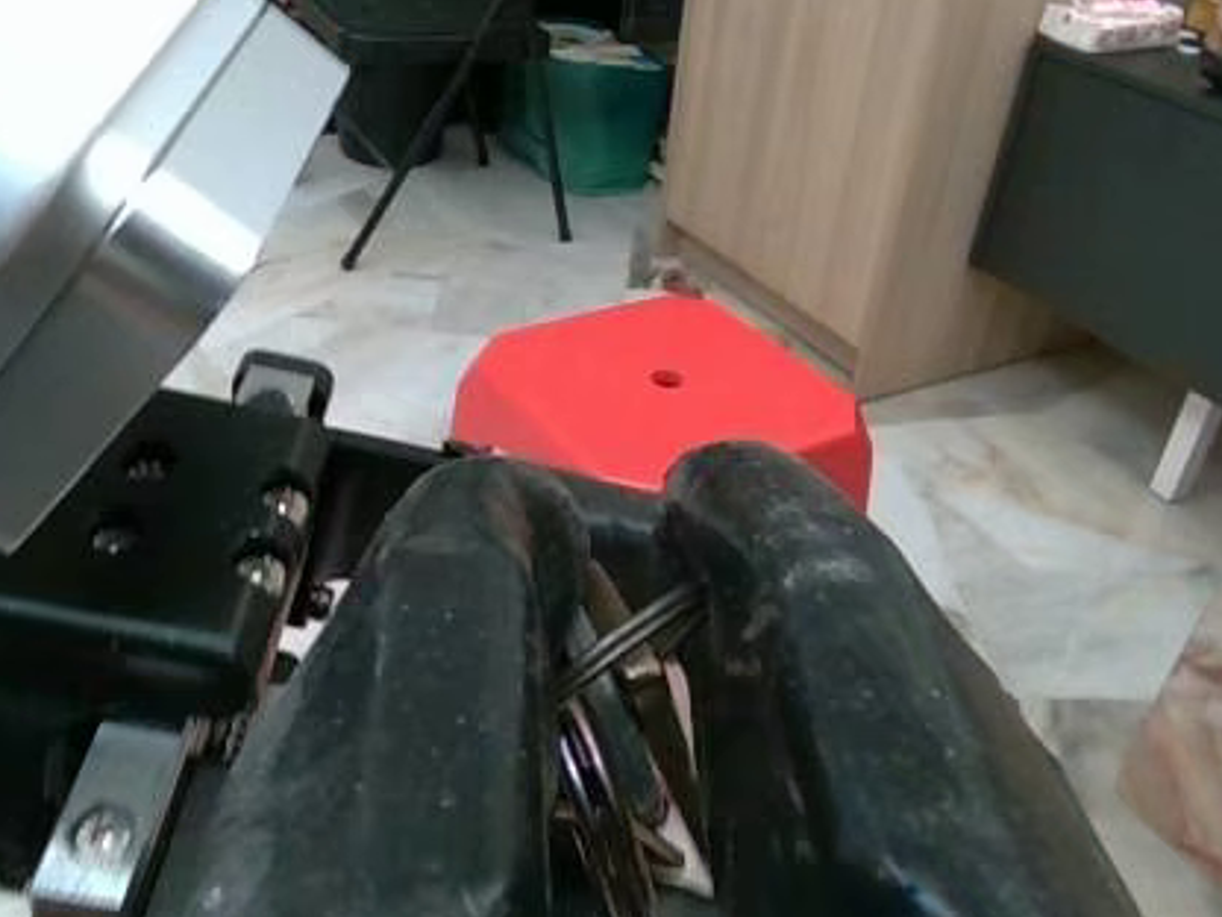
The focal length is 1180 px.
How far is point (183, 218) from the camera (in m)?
0.08
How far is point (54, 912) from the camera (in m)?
0.11
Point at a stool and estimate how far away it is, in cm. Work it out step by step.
Position in the image: (603, 395)
Edge pixels: (464, 377), (856, 409)
Apparent size = √((856 − 464)² + (409 − 377)²) = 393 px
True size ≈ 31.0 cm
Depth = focal length × true size / apparent size = 1180 × 31.0 / 393 = 93.1 cm
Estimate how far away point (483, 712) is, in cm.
6.1
